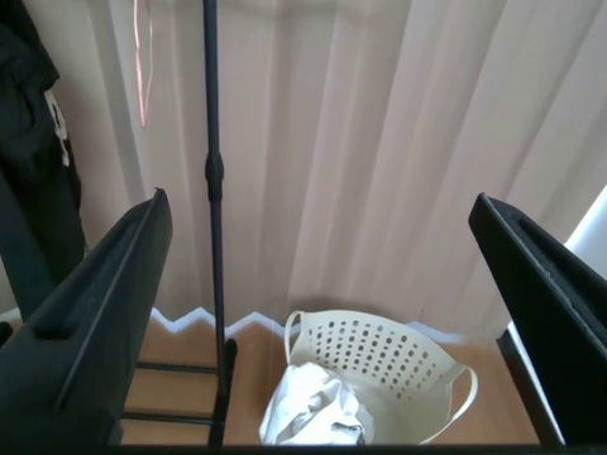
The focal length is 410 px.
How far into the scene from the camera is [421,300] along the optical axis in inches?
55.20

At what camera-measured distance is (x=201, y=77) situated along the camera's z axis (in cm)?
90.0

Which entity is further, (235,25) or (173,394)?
(173,394)

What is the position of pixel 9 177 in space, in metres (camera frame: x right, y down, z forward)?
(-0.398, -0.068, 0.535)

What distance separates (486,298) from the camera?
1.392 metres

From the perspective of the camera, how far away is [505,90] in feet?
3.023

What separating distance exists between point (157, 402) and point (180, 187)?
0.649 m

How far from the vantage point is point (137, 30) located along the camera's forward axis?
0.823 m

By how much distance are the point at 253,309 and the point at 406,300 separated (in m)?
0.538

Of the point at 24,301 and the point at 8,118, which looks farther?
the point at 24,301

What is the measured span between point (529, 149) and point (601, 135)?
172 mm

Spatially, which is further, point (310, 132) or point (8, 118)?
point (310, 132)

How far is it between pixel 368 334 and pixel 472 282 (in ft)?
1.366

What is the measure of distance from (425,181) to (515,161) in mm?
227

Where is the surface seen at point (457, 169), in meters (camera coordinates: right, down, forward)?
(0.394, -0.148, 1.059)

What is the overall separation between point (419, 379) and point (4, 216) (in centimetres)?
104.4

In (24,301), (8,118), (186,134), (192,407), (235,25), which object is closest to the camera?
(8,118)

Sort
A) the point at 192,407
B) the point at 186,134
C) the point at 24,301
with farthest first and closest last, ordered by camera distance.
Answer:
the point at 192,407 > the point at 186,134 > the point at 24,301

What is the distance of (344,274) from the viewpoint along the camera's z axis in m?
1.301

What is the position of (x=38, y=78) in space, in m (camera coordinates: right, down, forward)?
(-0.356, -0.200, 0.532)

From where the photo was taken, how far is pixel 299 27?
2.744 ft

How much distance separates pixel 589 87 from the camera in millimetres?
926

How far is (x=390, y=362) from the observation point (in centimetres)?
120.5
